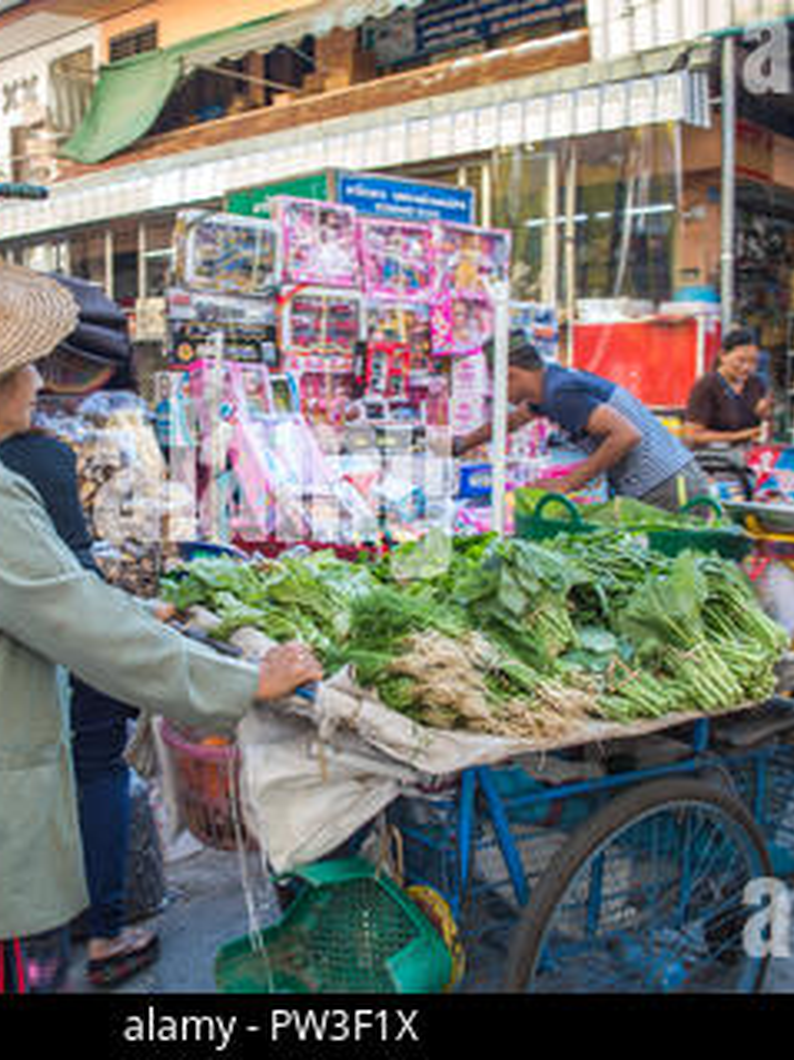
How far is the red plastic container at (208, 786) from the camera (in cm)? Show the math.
Endpoints: (160, 723), (236, 850)
Physical size: about 38.8 cm
Size in the image = sqrt((236 - 160)^2 + (850 - 723)^2) = 148 px
Focal length: about 1110 px
Depth = focal length * physical size / size in the image = 1110 * 38.8 / 148 = 291.0 cm
